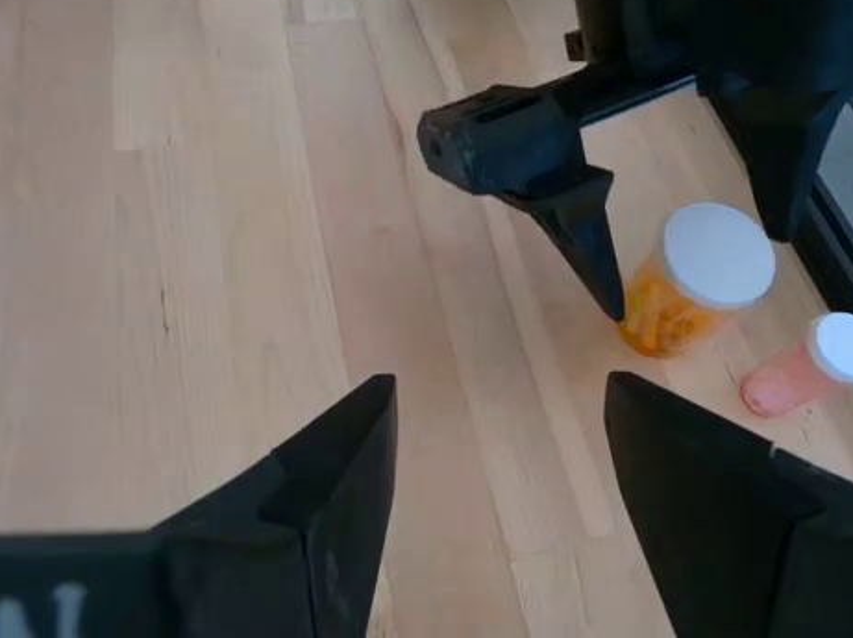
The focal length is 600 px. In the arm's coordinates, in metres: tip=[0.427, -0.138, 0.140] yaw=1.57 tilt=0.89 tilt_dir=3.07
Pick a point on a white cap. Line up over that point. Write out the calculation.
White cap: at (718, 250)
Spot straight below the gripper: (453, 539)
Error right in the picture ≈ 0.096 m
Error up in the picture ≈ 0.095 m
Picture right, in the arm's axes = (cos(yaw), sin(yaw)) = (cos(1.57), sin(1.57)) = (0.001, 1.000)
Picture up, in the arm's axes = (-sin(yaw), cos(yaw)) = (-1.000, 0.001)
Move = error right × picture right + error up × picture up = 0.096 × (0.001, 1.000) + 0.095 × (-1.000, 0.001) = (-0.095, 0.096) m
Goal = tip + move = (0.427, -0.138) + (-0.095, 0.096) = (0.332, -0.042) m
Distance to move = √((-0.095)² + 0.096²) = 0.135 m
Already lined up (within 0.02 m)? 0.135 ≥ 0.02, so no
